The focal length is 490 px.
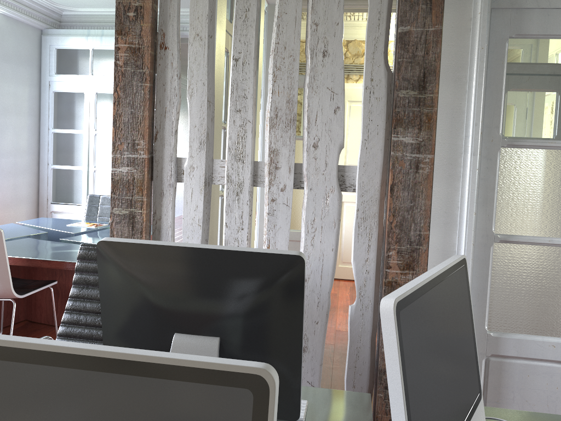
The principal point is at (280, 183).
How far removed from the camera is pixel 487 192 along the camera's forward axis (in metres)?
2.09

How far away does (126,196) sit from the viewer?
2.27 metres

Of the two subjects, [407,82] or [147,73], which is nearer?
[407,82]

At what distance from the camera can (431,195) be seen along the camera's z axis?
2.08 metres

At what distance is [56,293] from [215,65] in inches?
95.7

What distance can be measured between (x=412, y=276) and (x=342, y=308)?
2638mm

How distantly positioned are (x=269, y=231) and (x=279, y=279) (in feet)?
3.85

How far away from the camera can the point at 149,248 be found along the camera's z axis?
1.10m

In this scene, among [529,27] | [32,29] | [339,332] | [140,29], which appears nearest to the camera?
[529,27]

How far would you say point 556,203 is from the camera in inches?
81.2

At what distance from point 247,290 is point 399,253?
1.20 meters

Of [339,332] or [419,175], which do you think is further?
[339,332]

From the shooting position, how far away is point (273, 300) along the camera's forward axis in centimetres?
107

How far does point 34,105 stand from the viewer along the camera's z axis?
18.7 feet

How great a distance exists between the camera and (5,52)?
5.19 meters

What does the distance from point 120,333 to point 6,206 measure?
4.95 metres

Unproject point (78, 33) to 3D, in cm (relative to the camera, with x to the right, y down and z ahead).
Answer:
(-238, -176, 571)

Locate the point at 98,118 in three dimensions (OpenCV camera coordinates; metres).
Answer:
(-2.28, -0.82, 6.08)

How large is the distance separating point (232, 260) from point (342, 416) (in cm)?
58

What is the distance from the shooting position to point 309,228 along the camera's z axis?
7.22 ft

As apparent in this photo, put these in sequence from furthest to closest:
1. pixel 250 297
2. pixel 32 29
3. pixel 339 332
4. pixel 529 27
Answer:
pixel 32 29 > pixel 339 332 > pixel 529 27 > pixel 250 297

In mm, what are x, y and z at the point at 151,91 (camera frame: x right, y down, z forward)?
(-599, -427, 2252)

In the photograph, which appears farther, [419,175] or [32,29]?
[32,29]
